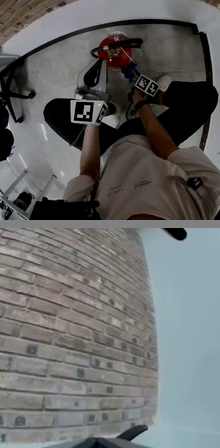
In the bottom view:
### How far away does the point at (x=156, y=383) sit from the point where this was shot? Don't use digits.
Eighty-two centimetres

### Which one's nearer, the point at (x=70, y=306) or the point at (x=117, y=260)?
The point at (x=70, y=306)

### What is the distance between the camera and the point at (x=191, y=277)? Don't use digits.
Eighty-nine centimetres

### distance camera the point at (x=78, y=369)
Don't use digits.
Forty-nine centimetres

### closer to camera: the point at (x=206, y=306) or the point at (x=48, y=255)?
The point at (x=48, y=255)

